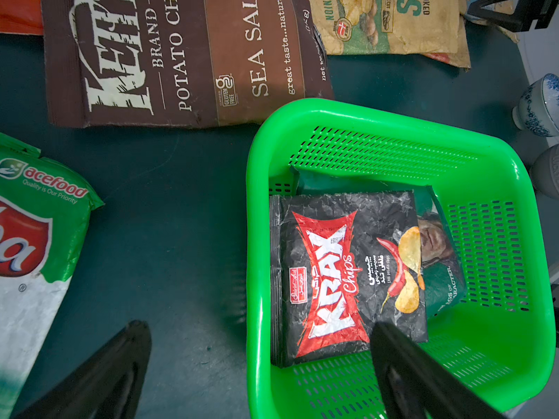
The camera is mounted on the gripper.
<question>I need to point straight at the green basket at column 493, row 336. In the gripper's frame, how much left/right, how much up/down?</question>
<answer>To center the green basket at column 493, row 336 on the tool axis, the gripper moves 29.2 centimeters to the right and 18.4 centimeters down.</answer>
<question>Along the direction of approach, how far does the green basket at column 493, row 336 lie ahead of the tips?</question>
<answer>12.8 centimeters or so.</answer>
